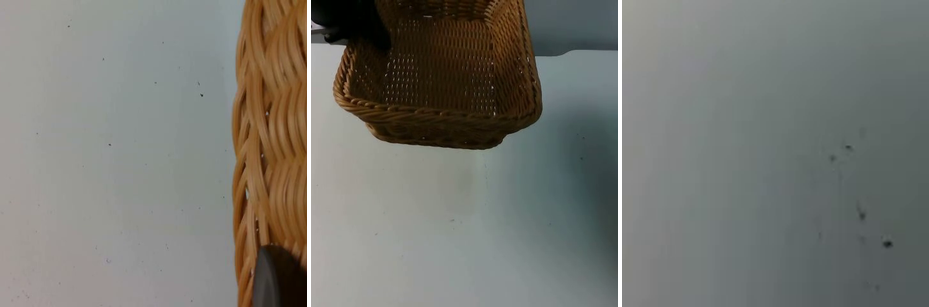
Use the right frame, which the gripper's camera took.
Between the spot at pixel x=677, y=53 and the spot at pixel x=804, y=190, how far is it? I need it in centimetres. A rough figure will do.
approximately 6 centimetres
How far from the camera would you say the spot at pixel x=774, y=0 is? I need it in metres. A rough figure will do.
approximately 0.29 metres
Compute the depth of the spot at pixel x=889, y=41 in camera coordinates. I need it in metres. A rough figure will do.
approximately 0.28 metres
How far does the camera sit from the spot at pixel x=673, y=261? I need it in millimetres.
approximately 283 millimetres
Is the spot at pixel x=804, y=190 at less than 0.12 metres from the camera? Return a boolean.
false
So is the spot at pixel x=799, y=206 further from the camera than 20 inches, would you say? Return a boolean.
false
